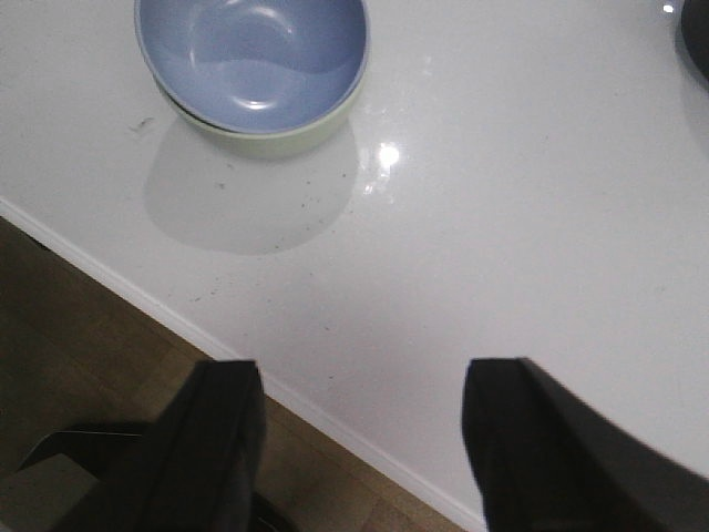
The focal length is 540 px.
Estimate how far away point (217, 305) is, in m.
0.331
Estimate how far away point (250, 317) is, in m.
0.329
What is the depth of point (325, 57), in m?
0.374
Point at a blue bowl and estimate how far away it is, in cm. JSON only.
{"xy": [257, 67], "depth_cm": 38.3}
